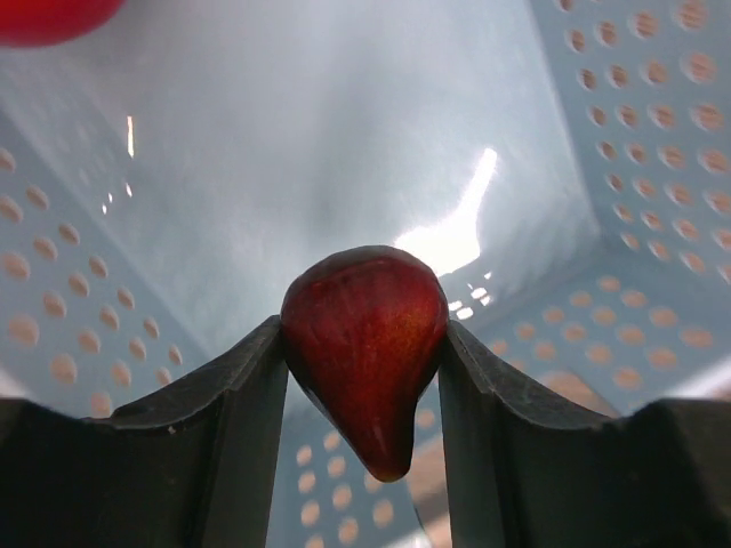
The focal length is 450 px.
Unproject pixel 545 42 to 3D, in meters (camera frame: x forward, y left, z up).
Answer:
(0.177, -0.071, 0.093)

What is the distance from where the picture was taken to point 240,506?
0.085 m

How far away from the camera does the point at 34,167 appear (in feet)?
0.518

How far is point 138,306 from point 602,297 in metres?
0.195

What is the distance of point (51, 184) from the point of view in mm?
161

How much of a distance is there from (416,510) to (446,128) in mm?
149

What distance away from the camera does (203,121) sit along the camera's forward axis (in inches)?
6.71

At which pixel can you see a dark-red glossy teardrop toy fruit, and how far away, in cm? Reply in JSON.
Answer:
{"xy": [366, 303], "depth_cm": 11.5}

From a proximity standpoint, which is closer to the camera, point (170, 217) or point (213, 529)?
point (213, 529)

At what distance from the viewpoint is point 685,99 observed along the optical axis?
0.134 meters

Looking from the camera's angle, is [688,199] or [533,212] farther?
[533,212]

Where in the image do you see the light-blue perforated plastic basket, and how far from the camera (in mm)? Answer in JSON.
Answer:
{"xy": [640, 148], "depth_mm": 162}

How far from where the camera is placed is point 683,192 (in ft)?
0.507

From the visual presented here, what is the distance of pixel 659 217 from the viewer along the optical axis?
0.172 metres

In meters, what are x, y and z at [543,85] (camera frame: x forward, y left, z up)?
(0.186, -0.074, 0.080)

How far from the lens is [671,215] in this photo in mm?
165

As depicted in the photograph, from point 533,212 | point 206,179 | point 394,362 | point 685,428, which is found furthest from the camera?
point 533,212

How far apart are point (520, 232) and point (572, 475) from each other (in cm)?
17.1

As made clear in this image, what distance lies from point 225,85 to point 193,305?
0.303ft
